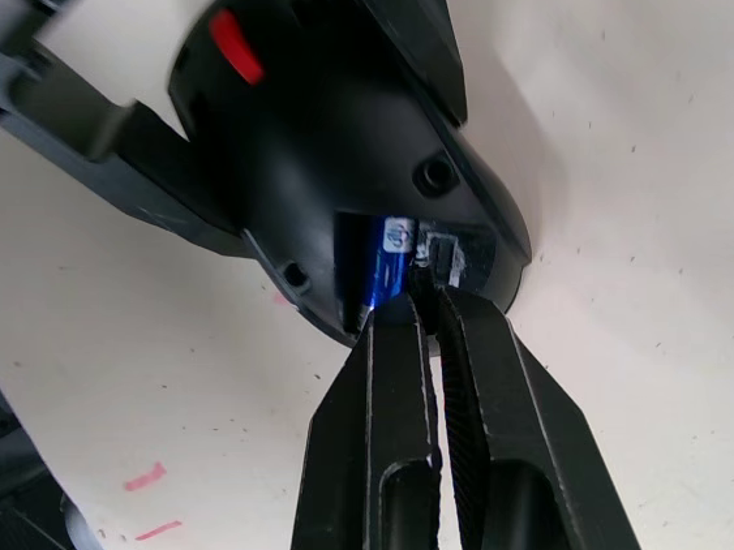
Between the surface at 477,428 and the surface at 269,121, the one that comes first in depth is the surface at 477,428.
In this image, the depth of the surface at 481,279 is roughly 112 mm.
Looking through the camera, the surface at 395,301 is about 99 mm away.
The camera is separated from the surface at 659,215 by 117 mm.
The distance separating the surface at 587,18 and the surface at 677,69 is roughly 23 mm.
